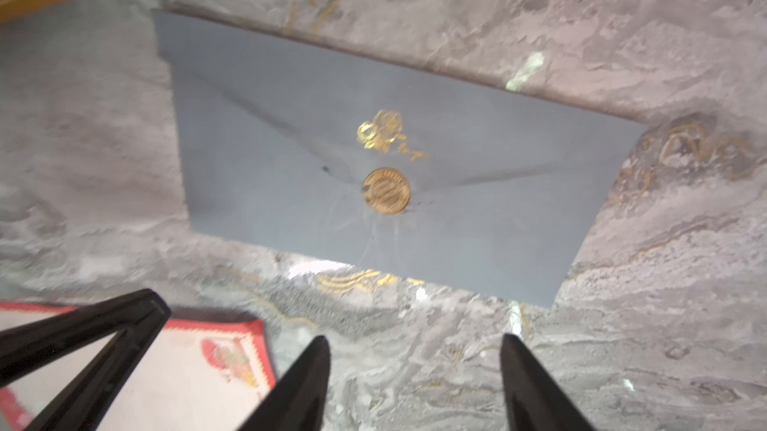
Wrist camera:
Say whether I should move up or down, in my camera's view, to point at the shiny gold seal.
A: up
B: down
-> A
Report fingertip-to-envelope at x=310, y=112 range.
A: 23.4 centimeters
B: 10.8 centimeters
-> B
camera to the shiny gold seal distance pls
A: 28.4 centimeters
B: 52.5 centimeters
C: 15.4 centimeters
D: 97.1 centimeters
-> C
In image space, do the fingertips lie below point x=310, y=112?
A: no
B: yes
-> B
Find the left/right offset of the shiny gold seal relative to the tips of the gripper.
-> 1.5 centimeters to the left
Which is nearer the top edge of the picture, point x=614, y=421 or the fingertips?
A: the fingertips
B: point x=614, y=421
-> A
